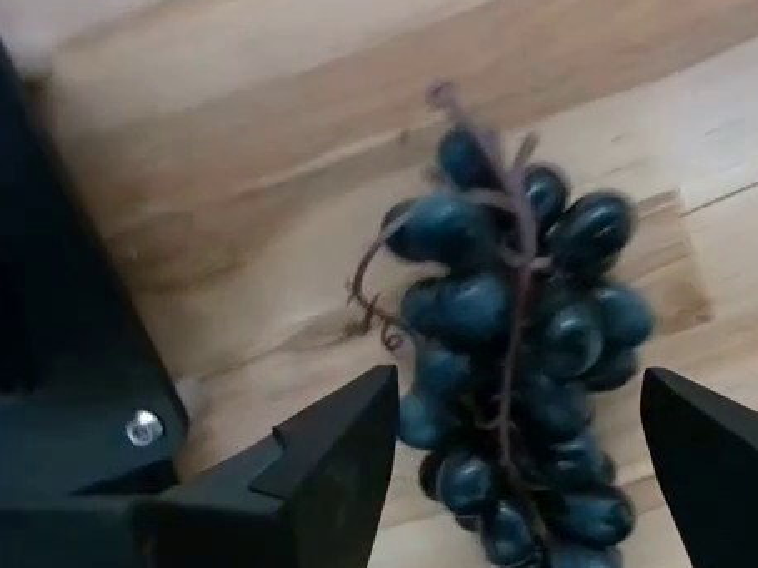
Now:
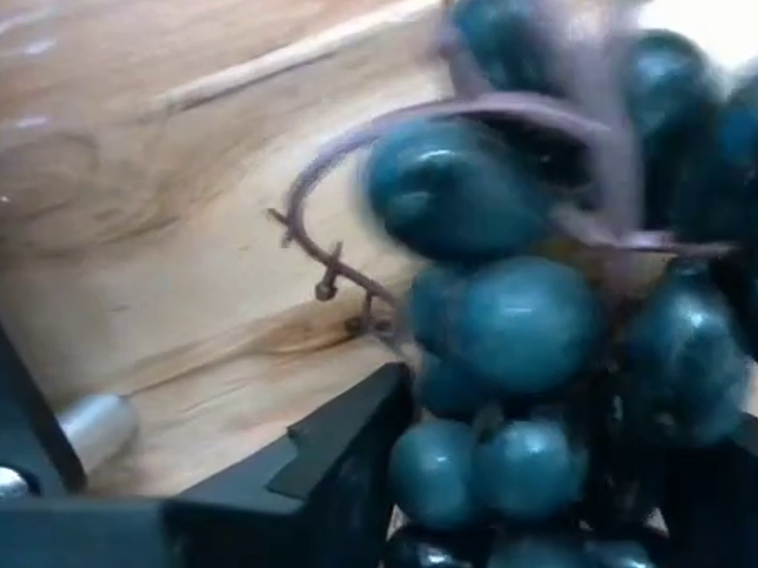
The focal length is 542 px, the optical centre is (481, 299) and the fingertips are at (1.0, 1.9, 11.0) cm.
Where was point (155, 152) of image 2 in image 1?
[226, 224]
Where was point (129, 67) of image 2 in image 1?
[215, 173]
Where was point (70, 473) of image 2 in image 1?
[182, 418]
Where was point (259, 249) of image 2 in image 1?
[288, 282]
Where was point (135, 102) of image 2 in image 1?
[218, 194]
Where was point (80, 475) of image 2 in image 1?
[187, 420]
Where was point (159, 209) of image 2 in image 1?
[228, 258]
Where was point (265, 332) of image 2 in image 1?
[292, 335]
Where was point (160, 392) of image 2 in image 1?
[226, 375]
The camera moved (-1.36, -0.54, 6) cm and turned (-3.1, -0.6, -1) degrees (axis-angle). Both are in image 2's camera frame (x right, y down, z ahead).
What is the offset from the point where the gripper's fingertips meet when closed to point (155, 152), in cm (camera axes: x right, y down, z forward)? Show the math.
Same point in image 1: (226, 224)
Lens distortion: small
With the camera's turn undone = (226, 224) rotated by (3.1, 0.6, 1) degrees = (232, 190)
Shift in x = 232 - 155 = 77 px
Pixels from centre = 232 - 481 = -249 px
Depth = (focal length * move right - pixels from centre * move ahead) / shift = (542 * (-1.36) - (-249) * 6) / 77 = (-737.12 - (-1494)) / 77 = 756.88 / 77 = 9.8 cm
Right of the camera = (x - centre x) * depth / focal length = (155 - 481) * 9.8 / 542 = -5.9 cm
Down from the camera = (y - centre y) * depth / focal length = (152 - 299) * 9.8 / 542 = -2.7 cm
Offset = (right, down, depth) - fingertips = (-5.9, -2.7, 9.8) - (1.0, 1.9, 11.0) = (-6.9, -4.6, -1.2) cm
Would the fingertips close on that exact spot? no
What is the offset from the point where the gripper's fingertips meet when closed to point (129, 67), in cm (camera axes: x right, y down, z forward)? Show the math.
Same point in image 1: (215, 173)
Lens distortion: small
With the camera's turn undone = (215, 173) rotated by (3.1, 0.6, 1) degrees = (221, 138)
Shift in x = 221 - 129 = 92 px
Pixels from centre = 221 - 481 = -260 px
Depth = (focal length * move right - pixels from centre * move ahead) / shift = (542 * (-1.36) - (-260) * 6) / 92 = (-737.12 - (-1560)) / 92 = 822.88 / 92 = 8.9 cm
Right of the camera = (x - centre x) * depth / focal length = (129 - 481) * 8.9 / 542 = -5.8 cm
Down from the camera = (y - centre y) * depth / focal length = (67 - 299) * 8.9 / 542 = -3.8 cm
Offset = (right, down, depth) - fingertips = (-5.8, -3.8, 8.9) - (1.0, 1.9, 11.0) = (-6.8, -5.7, -2.1) cm
Would the fingertips close on that exact spot? no
